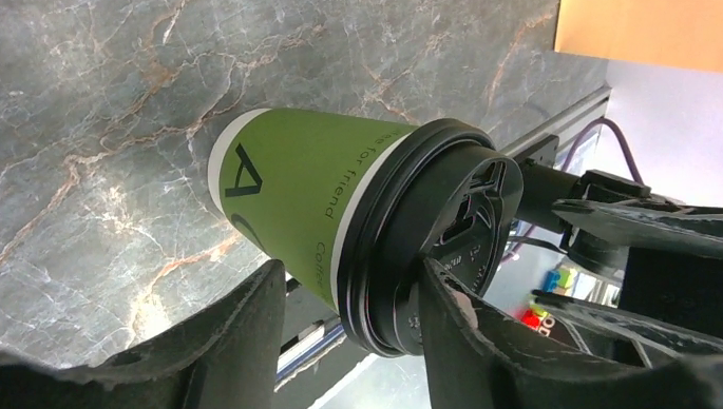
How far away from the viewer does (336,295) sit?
5.63 inches

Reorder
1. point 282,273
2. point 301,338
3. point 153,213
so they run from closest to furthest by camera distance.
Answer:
point 282,273
point 153,213
point 301,338

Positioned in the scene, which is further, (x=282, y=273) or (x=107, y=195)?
(x=107, y=195)

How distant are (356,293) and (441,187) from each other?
4.1cm

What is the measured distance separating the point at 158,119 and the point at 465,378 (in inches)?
6.32

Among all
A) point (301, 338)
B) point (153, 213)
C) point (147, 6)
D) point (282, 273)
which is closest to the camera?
point (282, 273)

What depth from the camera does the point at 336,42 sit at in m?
0.246

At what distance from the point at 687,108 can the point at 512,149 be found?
339 mm

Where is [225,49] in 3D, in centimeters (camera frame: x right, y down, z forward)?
(-5.9, -6.8, 19.9)

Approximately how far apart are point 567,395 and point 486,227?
13.0 centimetres

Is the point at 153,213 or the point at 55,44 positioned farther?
the point at 153,213

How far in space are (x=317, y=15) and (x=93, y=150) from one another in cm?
12.4

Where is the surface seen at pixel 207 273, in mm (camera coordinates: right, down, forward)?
(-79, 35, 231)

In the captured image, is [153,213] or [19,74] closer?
[19,74]

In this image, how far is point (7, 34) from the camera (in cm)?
14.1

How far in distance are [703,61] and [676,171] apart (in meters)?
0.338

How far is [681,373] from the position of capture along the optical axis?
0.033 meters

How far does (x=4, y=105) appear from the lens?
146 mm

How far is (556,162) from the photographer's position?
0.588m

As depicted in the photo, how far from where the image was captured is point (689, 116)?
631 mm

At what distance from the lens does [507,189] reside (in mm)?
167

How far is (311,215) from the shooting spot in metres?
0.150

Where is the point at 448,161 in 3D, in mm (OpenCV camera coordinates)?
(26, -13, 141)
